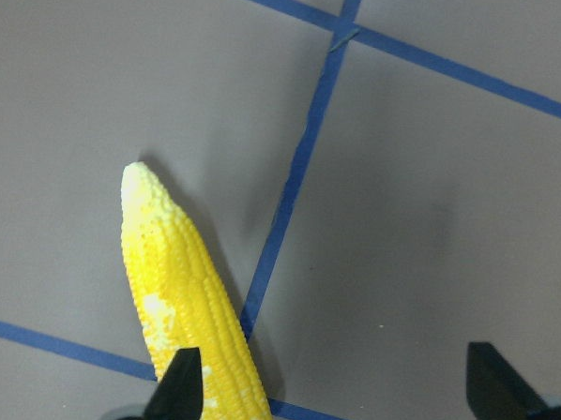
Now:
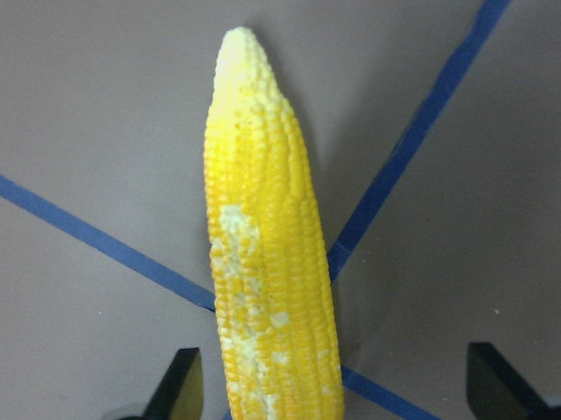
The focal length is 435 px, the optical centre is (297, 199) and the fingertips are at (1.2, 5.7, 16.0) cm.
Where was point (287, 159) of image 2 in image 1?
[186, 251]
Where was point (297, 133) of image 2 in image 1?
[191, 229]
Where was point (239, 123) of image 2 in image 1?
[144, 233]
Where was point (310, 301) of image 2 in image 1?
[226, 352]
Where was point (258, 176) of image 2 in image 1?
[165, 269]
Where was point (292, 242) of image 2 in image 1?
[202, 311]
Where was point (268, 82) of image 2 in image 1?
[162, 198]
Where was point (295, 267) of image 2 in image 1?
[209, 329]
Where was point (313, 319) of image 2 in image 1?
[231, 366]
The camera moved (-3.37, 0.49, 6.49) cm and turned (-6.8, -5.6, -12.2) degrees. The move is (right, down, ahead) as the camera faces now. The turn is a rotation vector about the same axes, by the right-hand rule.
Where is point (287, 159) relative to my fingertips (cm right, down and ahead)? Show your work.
In image 1: (186, 251)
Lens distortion: small
Without the rotation = (186, 251) rotated by (6.8, 5.6, 12.2) degrees = (228, 179)
Disparity in x = 228 − 287 = -59 px
Pixels from centre = 228 − 297 = -69 px
Depth = (focal length × move right − pixels from centre × move ahead) / disparity = (435 × (-3.37) − (-69) × 6.49) / (-59) = (-1465.95 − (-447.81)) / (-59) = -1018.14 / (-59) = 17.3 cm
Right of the camera = (x − centre x) × depth / focal length = (287 − 297) × 17.3 / 435 = -0.4 cm
Down from the camera = (y − centre y) × depth / focal length = (159 − 199) × 17.3 / 435 = -1.6 cm
From the fingertips = (right, down, depth) − fingertips = (-0.4, -1.6, 17.3) − (1.2, 5.7, 16.0) = (-1.6, -7.3, 1.3) cm
Between the fingers? no
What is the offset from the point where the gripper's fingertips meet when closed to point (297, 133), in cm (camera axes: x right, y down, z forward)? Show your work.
In image 1: (191, 229)
Lens distortion: small
Without the rotation = (191, 229) rotated by (6.8, 5.6, 12.2) degrees = (236, 159)
Disparity in x = 236 − 297 = -61 px
Pixels from centre = 236 − 297 = -61 px
Depth = (focal length × move right − pixels from centre × move ahead) / disparity = (435 × (-3.37) − (-61) × 6.49) / (-61) = (-1465.95 − (-395.89)) / (-61) = -1070.06 / (-61) = 17.5 cm
Right of the camera = (x − centre x) × depth / focal length = (297 − 297) × 17.5 / 435 = 0.0 cm
Down from the camera = (y − centre y) × depth / focal length = (133 − 199) × 17.5 / 435 = -2.7 cm
From the fingertips = (right, down, depth) − fingertips = (0.0, -2.7, 17.5) − (1.2, 5.7, 16.0) = (-1.2, -8.4, 1.5) cm
Between the fingers? no
